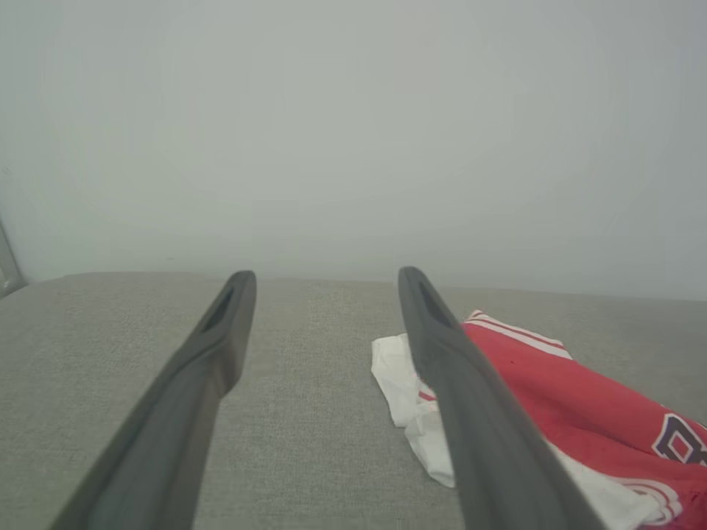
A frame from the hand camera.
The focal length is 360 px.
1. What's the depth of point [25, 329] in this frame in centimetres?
34
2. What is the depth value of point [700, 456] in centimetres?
22
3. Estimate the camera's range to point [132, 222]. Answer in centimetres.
58
